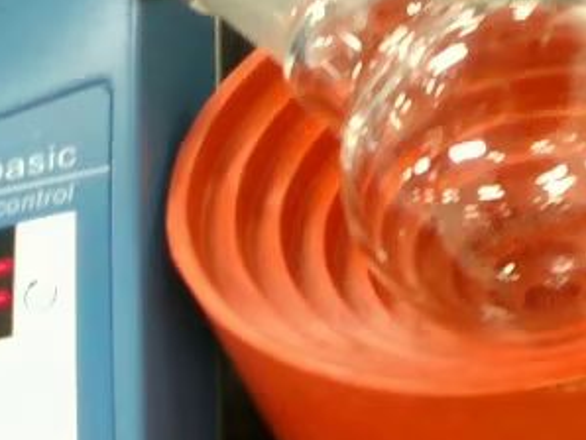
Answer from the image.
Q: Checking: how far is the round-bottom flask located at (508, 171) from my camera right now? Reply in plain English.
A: It's about 15.2 cm away.
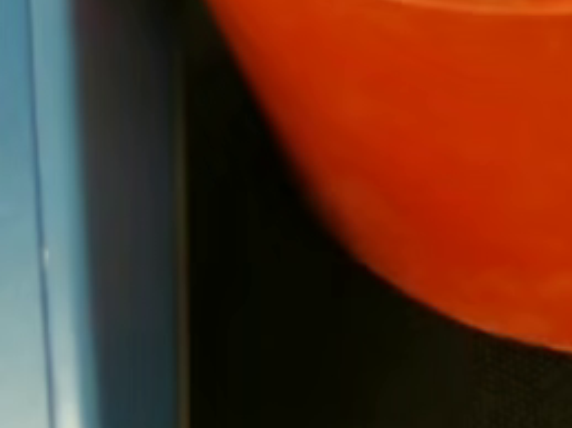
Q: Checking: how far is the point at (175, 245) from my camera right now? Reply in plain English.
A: It's about 12.6 cm away.
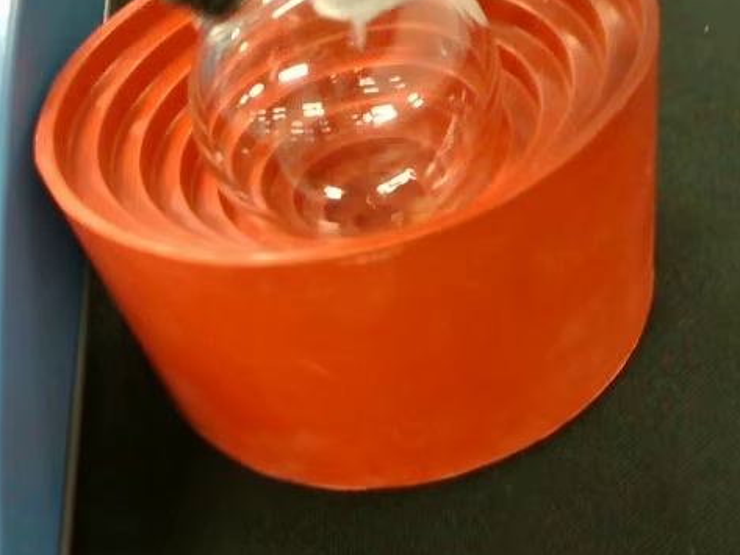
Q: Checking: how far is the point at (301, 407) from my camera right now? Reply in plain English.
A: It's about 13.4 cm away.
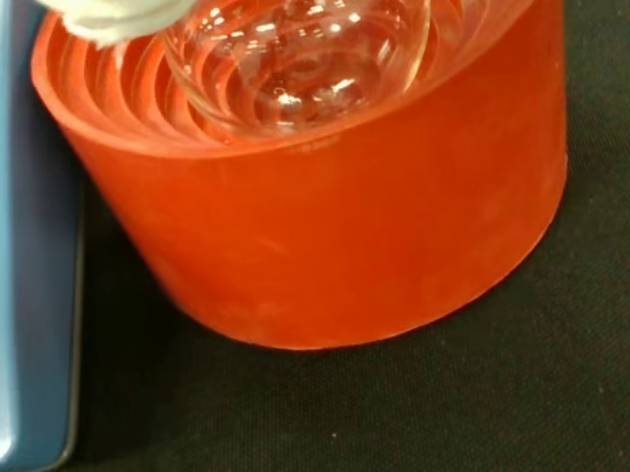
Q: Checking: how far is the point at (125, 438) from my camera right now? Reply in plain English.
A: It's about 15.1 cm away.
